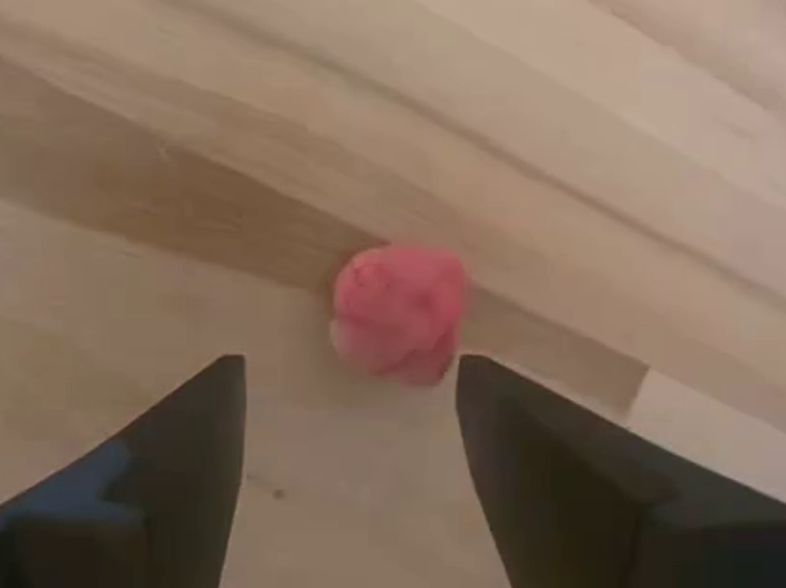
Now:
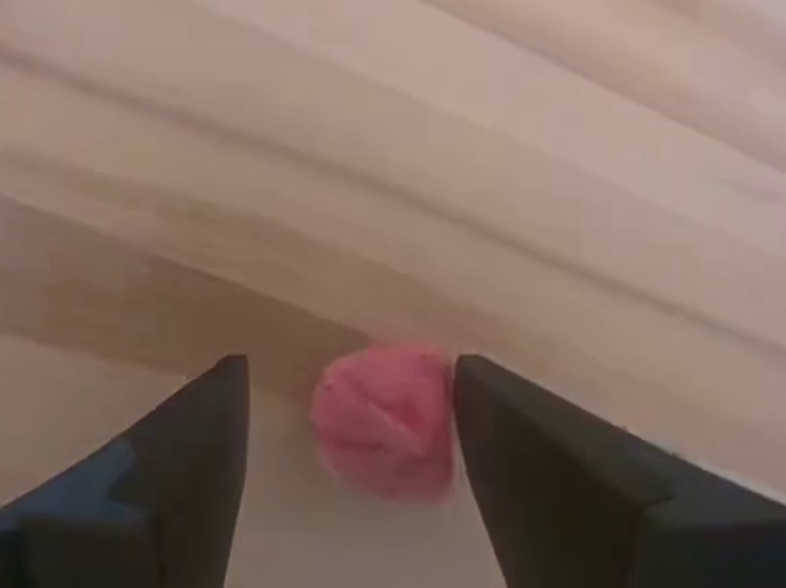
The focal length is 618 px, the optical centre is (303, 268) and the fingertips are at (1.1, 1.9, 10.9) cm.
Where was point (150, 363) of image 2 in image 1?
[174, 248]
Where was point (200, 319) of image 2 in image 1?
[221, 211]
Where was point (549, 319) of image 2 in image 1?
[547, 237]
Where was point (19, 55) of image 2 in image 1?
out of view
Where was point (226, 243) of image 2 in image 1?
[249, 141]
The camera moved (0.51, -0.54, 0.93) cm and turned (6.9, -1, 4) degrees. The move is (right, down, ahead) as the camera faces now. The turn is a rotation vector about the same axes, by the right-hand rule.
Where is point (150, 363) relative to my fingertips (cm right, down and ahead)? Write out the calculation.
Match in image 1: (174, 248)
Lens distortion: small
Corrected for the turn = (174, 248) rotated by (-6.9, 1, -4) degrees = (186, 331)
Parallax in x = 186 − 150 = 36 px
Pixels from centre = 186 − 303 = -117 px
Depth = (focal length × move right − pixels from centre × move ahead) ÷ parallax = (618 × 0.51 − (-117) × 0.93) ÷ 36 = (315.18 − (-108.81)) ÷ 36 = 423.99 ÷ 36 = 11.8 cm
Right of the camera = (x − centre x) × depth ÷ focal length = (150 − 303) × 11.8 ÷ 618 = -2.9 cm
Down from the camera = (y − centre y) × depth ÷ focal length = (363 − 268) × 11.8 ÷ 618 = 1.8 cm
Offset = (right, down, depth) − fingertips = (-2.9, 1.8, 11.8) − (1.1, 1.9, 10.9) = (-4.0, -0.1, 0.9) cm
Between the fingers? maybe
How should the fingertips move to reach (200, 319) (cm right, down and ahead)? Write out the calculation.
Match in image 1: (221, 211)
Lens distortion: small
Corrected for the turn = (221, 211) rotated by (-6.9, 1, -4) degrees = (231, 291)
Parallax in x = 231 − 200 = 31 px
Pixels from centre = 231 − 303 = -72 px
Depth = (focal length × move right − pixels from centre × move ahead) ÷ parallax = (618 × 0.51 − (-72) × 0.93) ÷ 31 = (315.18 − (-66.96)) ÷ 31 = 382.14 ÷ 31 = 12.3 cm
Right of the camera = (x − centre x) × depth ÷ focal length = (200 − 303) × 12.3 ÷ 618 = -2.1 cm
Down from the camera = (y − centre y) × depth ÷ focal length = (319 − 268) × 12.3 ÷ 618 = 1.0 cm
Offset = (right, down, depth) − fingertips = (-2.1, 1.0, 12.3) − (1.1, 1.9, 10.9) = (-3.2, -0.9, 1.4) cm
Between the fingers? no
